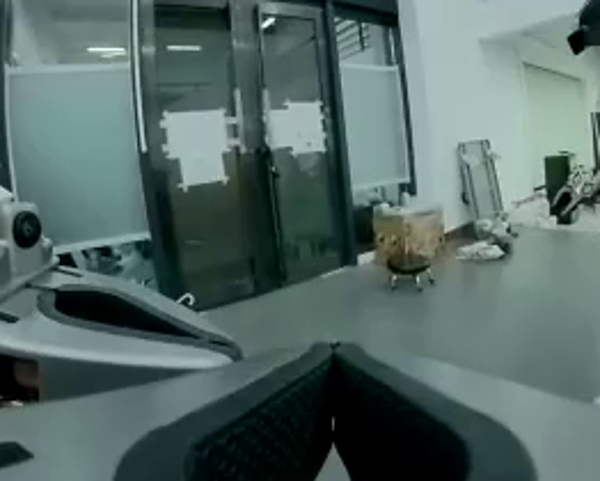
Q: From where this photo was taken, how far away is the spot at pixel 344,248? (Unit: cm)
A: 321.7 cm
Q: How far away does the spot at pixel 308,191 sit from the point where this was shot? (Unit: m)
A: 2.944 m
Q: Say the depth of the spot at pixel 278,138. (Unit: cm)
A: 271.7 cm
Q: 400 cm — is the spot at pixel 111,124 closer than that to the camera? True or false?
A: true
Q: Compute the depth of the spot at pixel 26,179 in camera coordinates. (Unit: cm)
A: 197.7 cm
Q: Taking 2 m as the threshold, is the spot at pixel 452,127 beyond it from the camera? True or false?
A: true
